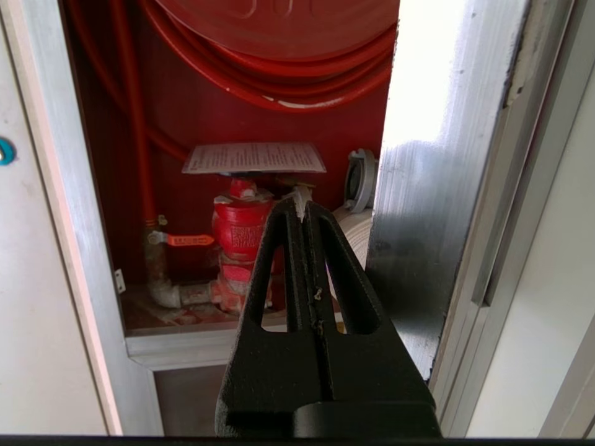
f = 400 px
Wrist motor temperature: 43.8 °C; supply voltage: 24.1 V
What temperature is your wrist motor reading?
43.8 °C
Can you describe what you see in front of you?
I see an open fire hose cabinet with a red interior and a metal frame. Inside are a coiled red hose, red pipework with valves, a printed white card and a pale rolled hose with a metal coupling. My black gripper reaches in from the bottom of the view.
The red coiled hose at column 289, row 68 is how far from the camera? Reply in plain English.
The red coiled hose at column 289, row 68 sits about 51.6 cm away.
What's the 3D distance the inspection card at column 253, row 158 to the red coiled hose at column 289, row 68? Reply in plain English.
13.9 cm or so.
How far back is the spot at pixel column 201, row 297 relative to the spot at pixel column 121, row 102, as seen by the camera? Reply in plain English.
Roughly 14.0 cm farther from the camera.
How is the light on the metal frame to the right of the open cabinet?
Bright, with a strong glare near the top
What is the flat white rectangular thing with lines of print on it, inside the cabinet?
A printed card or sheet
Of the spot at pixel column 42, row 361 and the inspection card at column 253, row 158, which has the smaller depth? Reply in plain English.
The inspection card at column 253, row 158 is the nearer one.
